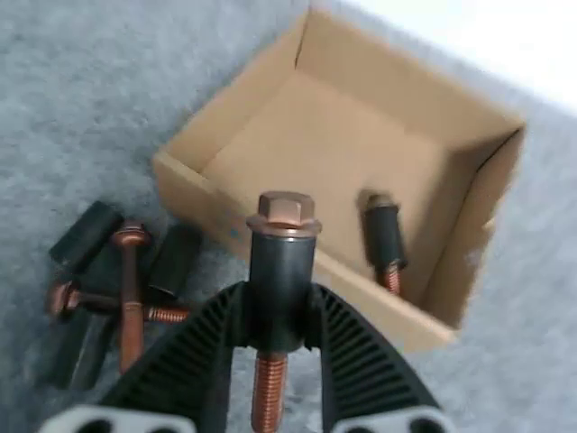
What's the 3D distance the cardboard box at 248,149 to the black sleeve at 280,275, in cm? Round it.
15
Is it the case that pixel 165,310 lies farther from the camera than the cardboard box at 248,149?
No.
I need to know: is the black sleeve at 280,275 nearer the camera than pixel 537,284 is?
Yes.
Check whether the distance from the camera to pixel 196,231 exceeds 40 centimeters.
No.
